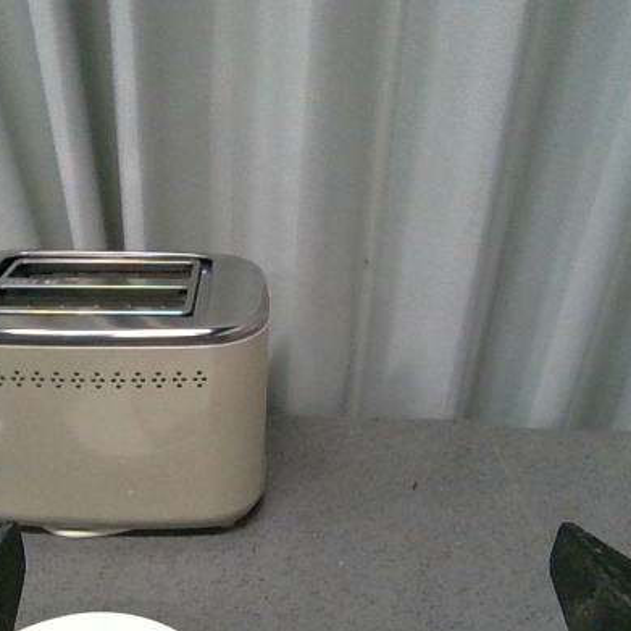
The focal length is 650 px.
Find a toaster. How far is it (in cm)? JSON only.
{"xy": [97, 380], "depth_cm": 42.2}
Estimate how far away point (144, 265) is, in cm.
50.8
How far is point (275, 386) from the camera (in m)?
0.665
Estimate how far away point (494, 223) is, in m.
0.560
